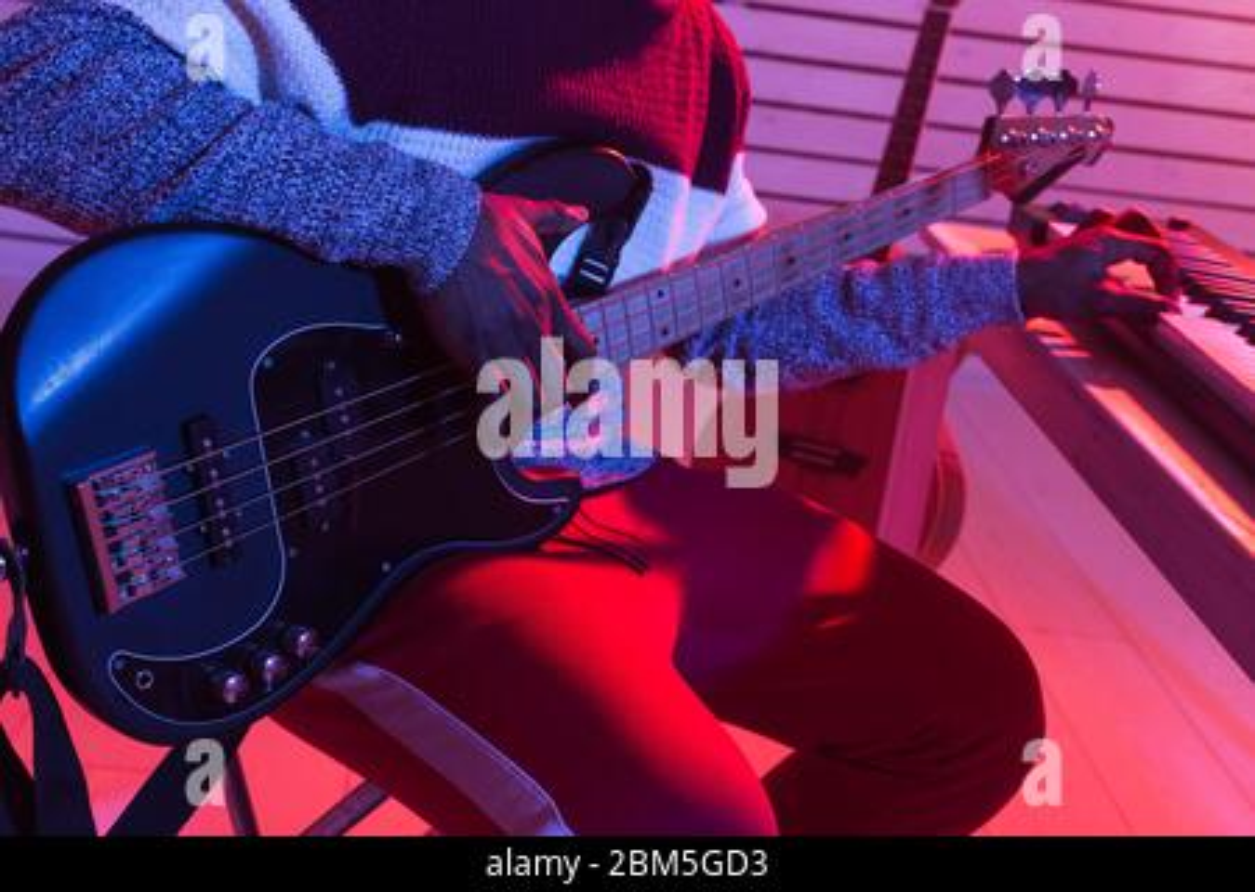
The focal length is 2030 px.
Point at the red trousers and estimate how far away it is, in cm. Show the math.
Position in the image: (676, 670)
Opposite edges: (280, 714), (1033, 681)
Apparent span = √((1033 - 280)² + (714 - 681)²) = 754 px
Physical span ≈ 60.1 cm
Depth = focal length · physical span / apparent span = 2030 · 60.1 / 754 = 161.8 cm
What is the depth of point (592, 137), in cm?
156.1
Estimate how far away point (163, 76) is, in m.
1.33
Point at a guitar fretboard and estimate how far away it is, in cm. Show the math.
Position in the image: (771, 266)
Opposite edges: (595, 335), (988, 177)
Apparent span = √((988 - 595)² + (335 - 177)²) = 424 px
Physical span ≈ 35.8 cm
Depth = focal length · physical span / apparent span = 2030 · 35.8 / 424 = 171.4 cm
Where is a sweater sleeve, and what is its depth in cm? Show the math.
Position in the image: (860, 310)
Opposite edges: (681, 347), (1019, 305)
Apparent span = √((1019 - 681)² + (347 - 305)²) = 341 px
Physical span ≈ 30.0 cm
Depth = focal length · physical span / apparent span = 2030 · 30.0 / 341 = 178.6 cm
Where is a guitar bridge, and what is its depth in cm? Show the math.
Position in the image: (129, 531)
Opposite edges: (121, 464), (138, 597)
Apparent span = √((138 - 121)² + (597 - 464)²) = 134 px
Physical span ≈ 8.6 cm
Depth = focal length · physical span / apparent span = 2030 · 8.6 / 134 = 130.3 cm
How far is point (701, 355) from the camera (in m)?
1.82
